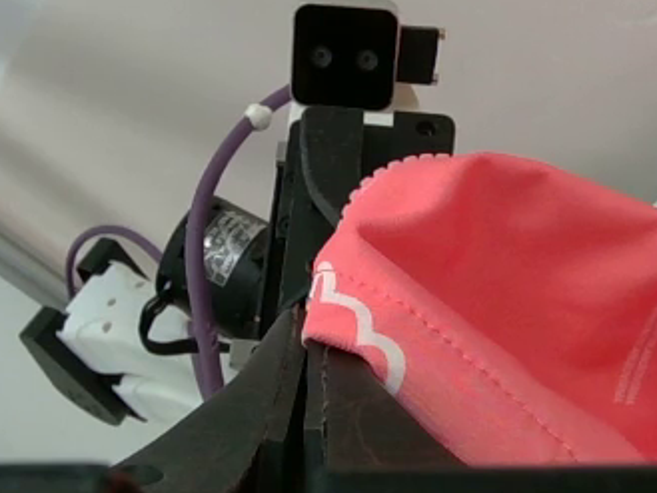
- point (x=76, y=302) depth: 52 centimeters.
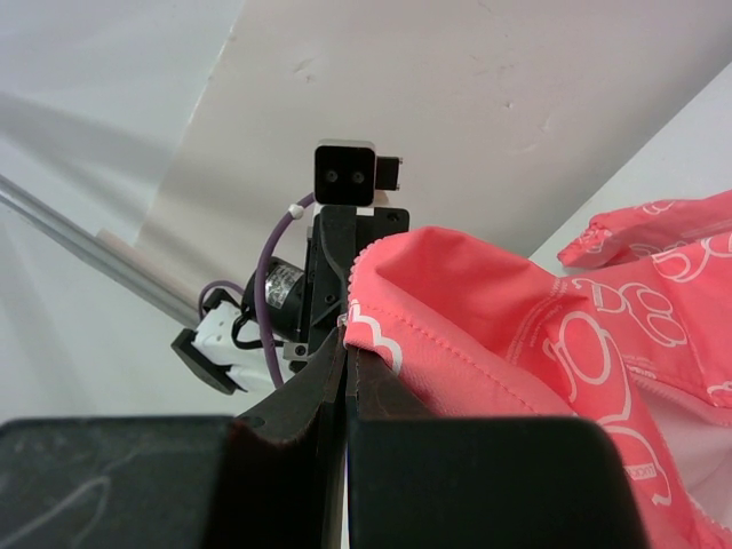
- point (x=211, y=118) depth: 67 centimeters.
